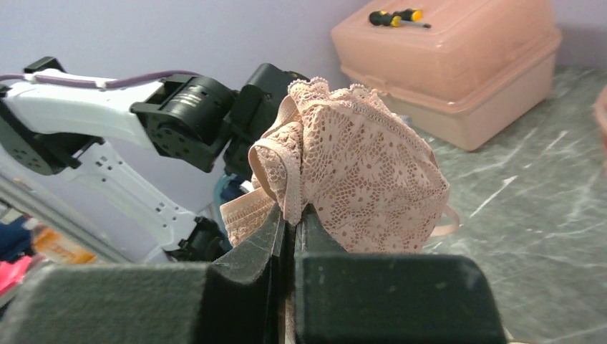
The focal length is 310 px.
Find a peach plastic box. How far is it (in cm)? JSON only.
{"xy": [460, 74], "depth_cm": 44.8}
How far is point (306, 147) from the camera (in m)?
0.127
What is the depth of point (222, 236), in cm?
56.0
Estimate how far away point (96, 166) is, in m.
0.423
